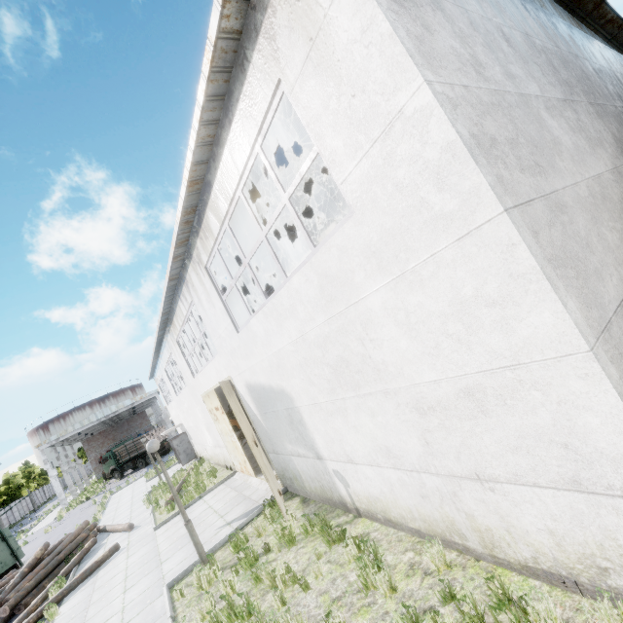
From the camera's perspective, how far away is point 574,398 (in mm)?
2730

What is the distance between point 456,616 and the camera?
3770mm

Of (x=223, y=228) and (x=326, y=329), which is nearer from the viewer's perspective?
(x=326, y=329)

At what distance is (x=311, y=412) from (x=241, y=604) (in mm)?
3715

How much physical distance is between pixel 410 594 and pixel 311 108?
663 cm

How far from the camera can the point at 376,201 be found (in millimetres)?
3609

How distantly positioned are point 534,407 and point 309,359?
3.73m

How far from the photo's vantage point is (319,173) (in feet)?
32.9

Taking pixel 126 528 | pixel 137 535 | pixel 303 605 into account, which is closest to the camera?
pixel 303 605

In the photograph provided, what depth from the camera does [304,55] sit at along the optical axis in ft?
12.1

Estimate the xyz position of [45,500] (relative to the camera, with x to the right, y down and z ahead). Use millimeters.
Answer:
(-64422, 45814, 75375)

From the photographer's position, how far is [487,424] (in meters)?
3.50

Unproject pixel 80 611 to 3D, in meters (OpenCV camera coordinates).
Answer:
(-6.73, 8.74, 9.06)

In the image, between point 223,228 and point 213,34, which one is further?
point 223,228

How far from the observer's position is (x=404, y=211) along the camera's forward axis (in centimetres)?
338

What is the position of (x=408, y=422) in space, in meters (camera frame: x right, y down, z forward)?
(1.39, 1.60, 4.48)

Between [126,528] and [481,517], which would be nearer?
[481,517]

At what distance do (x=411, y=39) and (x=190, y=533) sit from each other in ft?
32.5

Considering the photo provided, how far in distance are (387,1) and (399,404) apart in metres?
4.60

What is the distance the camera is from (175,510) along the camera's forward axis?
14.0 metres

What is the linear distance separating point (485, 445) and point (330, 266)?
2987 millimetres

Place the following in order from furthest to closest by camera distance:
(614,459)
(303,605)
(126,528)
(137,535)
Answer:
(126,528) → (137,535) → (303,605) → (614,459)

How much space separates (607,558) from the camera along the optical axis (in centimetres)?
298
